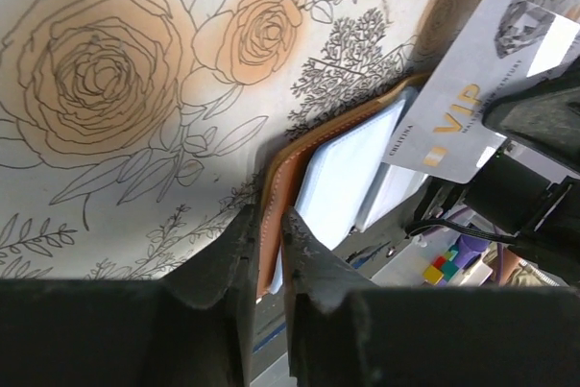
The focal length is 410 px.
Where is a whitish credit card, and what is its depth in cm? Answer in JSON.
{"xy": [517, 45], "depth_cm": 16.2}
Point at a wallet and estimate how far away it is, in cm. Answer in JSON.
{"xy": [291, 161], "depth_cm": 14.2}
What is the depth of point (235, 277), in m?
0.083
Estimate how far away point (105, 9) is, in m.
0.074
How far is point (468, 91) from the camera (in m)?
0.175
